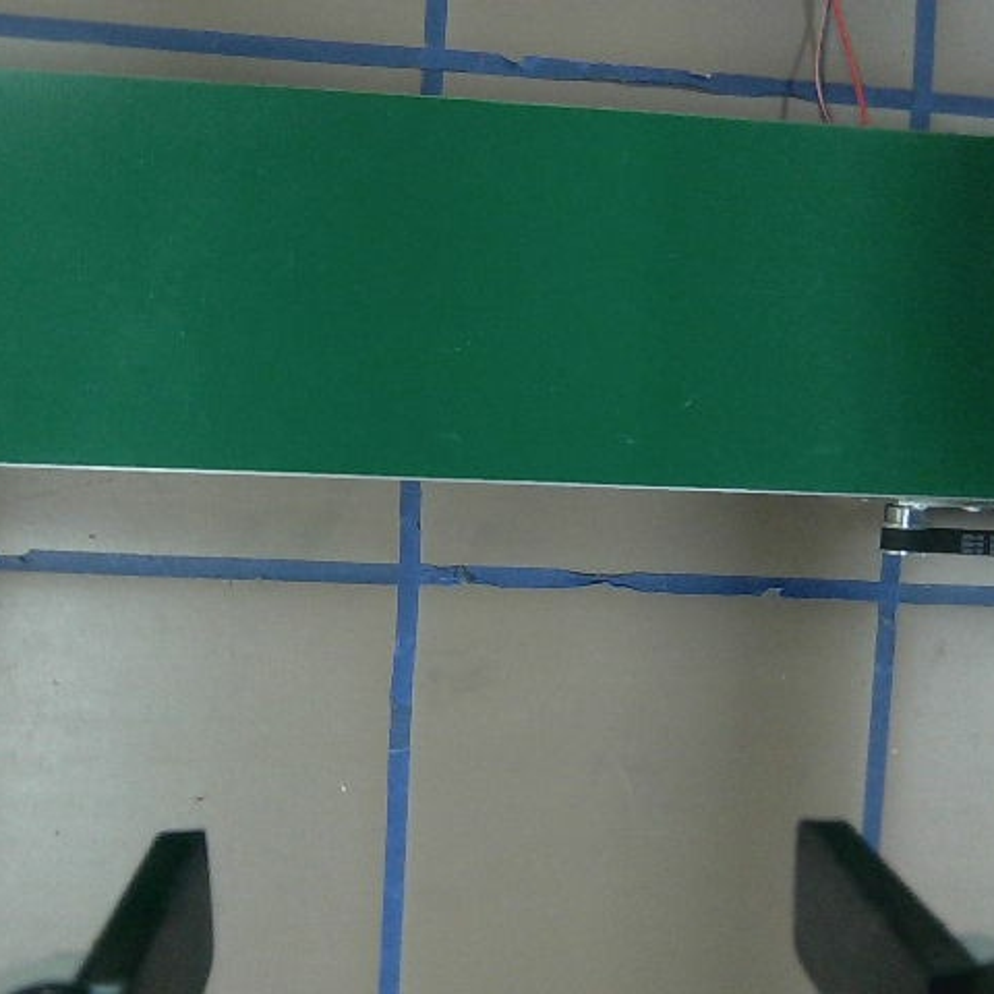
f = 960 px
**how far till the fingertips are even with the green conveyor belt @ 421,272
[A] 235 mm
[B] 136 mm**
A

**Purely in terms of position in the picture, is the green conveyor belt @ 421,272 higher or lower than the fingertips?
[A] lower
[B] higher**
B

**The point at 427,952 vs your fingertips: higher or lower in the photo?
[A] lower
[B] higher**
A

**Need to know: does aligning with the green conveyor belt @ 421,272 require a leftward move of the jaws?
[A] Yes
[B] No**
A

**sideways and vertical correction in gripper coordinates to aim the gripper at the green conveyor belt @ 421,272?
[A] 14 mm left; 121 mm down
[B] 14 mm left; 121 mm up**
B

